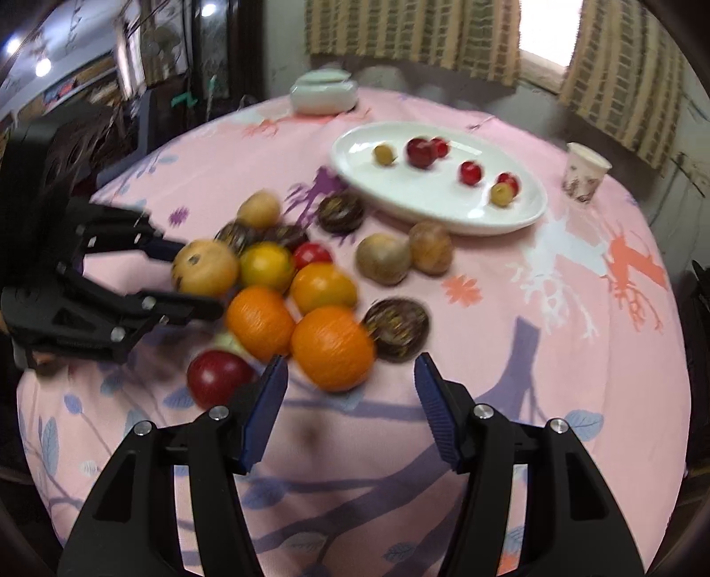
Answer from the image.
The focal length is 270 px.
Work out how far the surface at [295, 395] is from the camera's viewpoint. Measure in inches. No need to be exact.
6 in.
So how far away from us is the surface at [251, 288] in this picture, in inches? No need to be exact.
6 in.
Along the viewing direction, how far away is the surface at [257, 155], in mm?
338 mm.
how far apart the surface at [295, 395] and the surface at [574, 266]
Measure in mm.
285 mm.
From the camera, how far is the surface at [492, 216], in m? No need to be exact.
0.25 m.
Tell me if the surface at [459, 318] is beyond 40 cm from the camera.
No.
